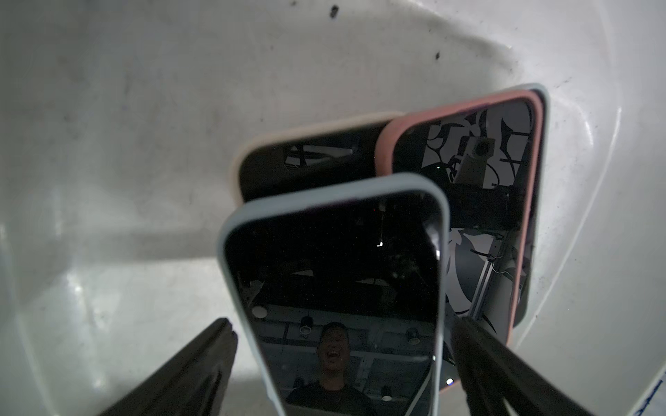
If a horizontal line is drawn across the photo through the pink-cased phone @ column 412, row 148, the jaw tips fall below it.
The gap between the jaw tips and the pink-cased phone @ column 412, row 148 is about 7 cm.
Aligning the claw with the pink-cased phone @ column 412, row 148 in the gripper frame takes 3 cm to the right and 7 cm up.
